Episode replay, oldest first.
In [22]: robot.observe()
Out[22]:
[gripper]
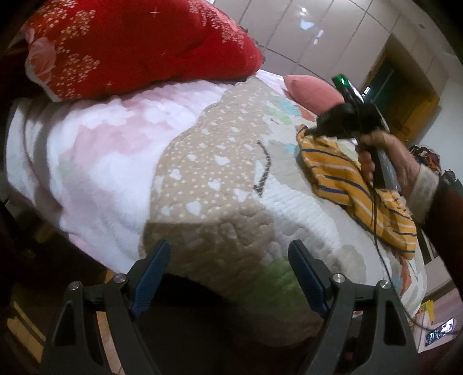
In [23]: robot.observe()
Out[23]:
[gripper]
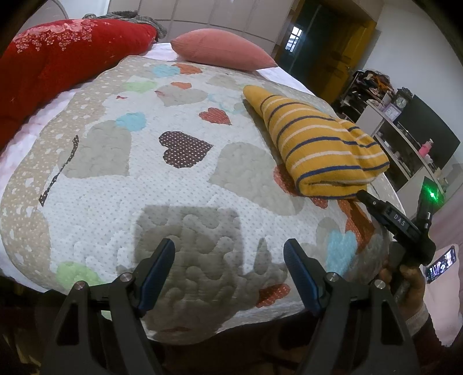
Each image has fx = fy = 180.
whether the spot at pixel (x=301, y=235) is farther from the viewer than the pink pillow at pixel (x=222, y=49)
No
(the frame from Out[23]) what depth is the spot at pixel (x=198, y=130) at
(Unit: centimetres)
Relative to the camera, the spot at pixel (x=198, y=130) sits at a depth of 25.6 centimetres.
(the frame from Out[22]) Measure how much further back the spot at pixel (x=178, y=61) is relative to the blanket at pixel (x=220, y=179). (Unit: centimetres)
The depth of the spot at pixel (x=178, y=61) minus the depth of the blanket at pixel (x=220, y=179) comes out to 10.6 centimetres.
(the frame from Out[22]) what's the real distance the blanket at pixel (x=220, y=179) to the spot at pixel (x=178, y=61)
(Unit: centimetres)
From the blanket at pixel (x=220, y=179) to the spot at pixel (x=178, y=61) it is 29.8 centimetres.
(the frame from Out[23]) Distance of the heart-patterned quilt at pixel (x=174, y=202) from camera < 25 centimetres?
Yes
